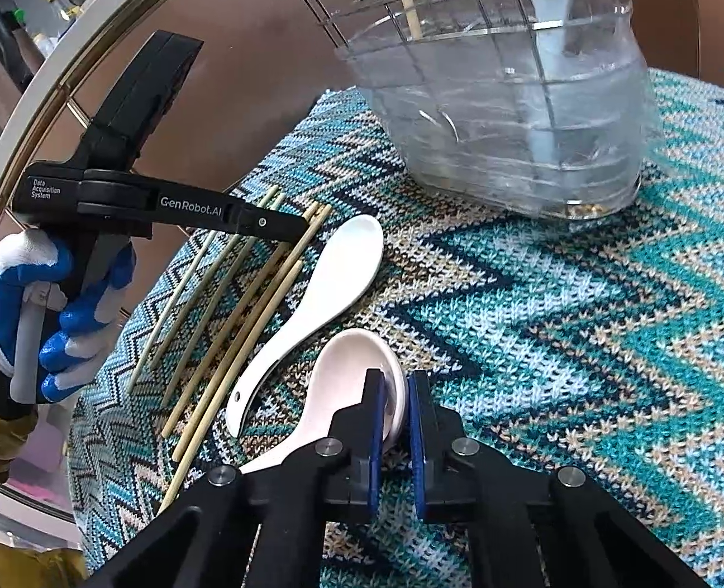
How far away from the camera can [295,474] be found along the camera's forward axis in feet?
0.219

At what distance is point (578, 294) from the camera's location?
0.109 metres

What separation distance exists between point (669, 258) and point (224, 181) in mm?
503

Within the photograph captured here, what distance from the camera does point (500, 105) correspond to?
101mm

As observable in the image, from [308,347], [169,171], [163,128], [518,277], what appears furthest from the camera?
[169,171]

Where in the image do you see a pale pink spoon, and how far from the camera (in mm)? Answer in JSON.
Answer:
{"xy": [354, 368], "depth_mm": 131}

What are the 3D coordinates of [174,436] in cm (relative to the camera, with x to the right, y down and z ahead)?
(-11.3, 8.3, 16.9)

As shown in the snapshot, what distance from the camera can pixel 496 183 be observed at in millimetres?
137

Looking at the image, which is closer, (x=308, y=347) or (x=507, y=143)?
(x=507, y=143)

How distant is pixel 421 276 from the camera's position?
5.90 inches

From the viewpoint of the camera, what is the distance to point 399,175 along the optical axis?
0.203 meters

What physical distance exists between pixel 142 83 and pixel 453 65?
12.8 cm

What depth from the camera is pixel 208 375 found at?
0.603 ft

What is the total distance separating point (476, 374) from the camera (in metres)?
0.113

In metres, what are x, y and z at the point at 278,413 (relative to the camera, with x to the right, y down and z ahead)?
(-0.038, 0.053, 0.144)

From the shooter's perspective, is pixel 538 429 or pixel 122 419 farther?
pixel 122 419

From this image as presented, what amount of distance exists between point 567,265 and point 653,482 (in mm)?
88

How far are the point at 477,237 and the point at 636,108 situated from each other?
0.296ft
